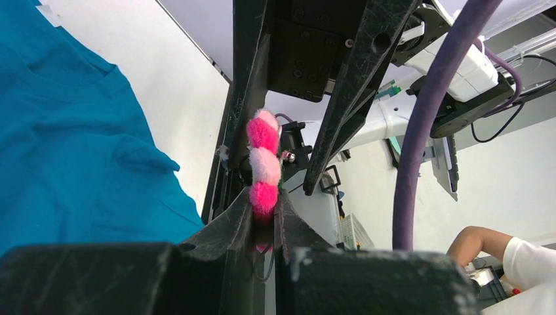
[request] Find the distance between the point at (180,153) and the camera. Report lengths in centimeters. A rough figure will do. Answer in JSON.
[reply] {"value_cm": 44}
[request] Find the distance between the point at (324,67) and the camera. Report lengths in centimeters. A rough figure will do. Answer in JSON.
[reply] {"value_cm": 18}
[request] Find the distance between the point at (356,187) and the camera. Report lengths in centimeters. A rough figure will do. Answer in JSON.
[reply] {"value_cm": 272}
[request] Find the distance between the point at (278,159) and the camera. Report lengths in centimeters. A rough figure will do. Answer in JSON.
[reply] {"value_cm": 12}
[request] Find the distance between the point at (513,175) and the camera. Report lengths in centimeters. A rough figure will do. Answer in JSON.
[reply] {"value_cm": 208}
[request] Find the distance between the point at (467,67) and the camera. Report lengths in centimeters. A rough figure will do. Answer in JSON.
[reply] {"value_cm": 35}
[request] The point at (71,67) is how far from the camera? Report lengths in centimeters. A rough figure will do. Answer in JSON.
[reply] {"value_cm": 32}
